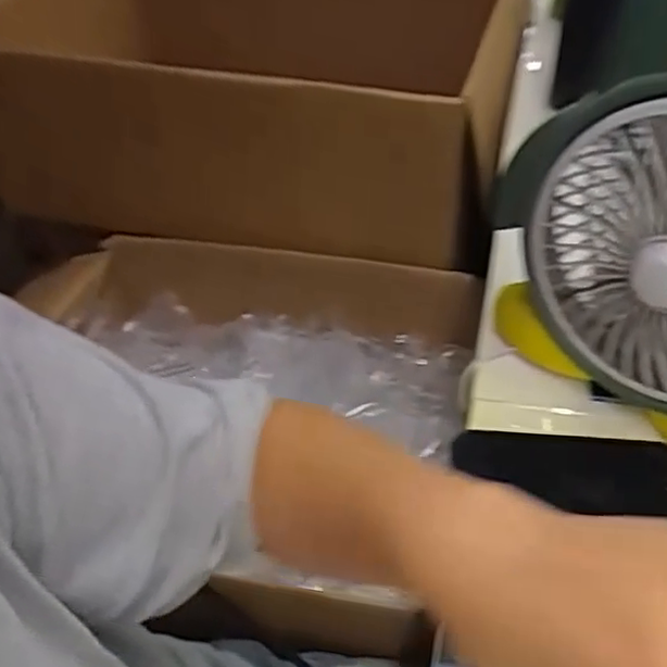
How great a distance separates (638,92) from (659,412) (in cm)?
20.8

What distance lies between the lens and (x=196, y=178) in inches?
35.54

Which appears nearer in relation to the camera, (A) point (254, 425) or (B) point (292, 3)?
(A) point (254, 425)

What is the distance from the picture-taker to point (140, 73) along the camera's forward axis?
80.9 centimetres

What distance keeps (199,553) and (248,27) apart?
1090 millimetres

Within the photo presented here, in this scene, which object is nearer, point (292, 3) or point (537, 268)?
point (537, 268)

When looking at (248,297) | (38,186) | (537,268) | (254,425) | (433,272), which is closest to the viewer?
(254,425)

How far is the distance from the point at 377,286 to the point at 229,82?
0.854ft

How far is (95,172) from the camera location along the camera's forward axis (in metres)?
0.959

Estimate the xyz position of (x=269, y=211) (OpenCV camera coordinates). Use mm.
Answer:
(-77, -148, 901)

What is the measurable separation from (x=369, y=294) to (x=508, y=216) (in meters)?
0.347

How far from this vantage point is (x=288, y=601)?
0.543 metres

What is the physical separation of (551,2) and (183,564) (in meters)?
0.911

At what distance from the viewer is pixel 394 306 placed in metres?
0.817

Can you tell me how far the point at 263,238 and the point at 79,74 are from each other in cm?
27.2

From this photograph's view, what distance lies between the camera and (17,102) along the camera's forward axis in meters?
0.924

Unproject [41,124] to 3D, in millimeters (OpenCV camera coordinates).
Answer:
(-361, -255, 933)

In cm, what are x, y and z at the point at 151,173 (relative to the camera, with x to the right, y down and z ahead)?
(-22.5, -19.6, 92.1)

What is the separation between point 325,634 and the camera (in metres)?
0.555

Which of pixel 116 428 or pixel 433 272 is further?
pixel 433 272

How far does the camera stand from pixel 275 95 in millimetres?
756

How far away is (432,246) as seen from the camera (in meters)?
0.834

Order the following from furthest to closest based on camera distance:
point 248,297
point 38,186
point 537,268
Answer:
point 38,186 → point 248,297 → point 537,268
